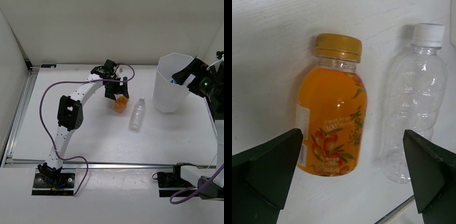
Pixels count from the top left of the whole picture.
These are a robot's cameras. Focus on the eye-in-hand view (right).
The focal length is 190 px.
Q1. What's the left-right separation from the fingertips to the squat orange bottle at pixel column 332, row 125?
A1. left 0.6 inches

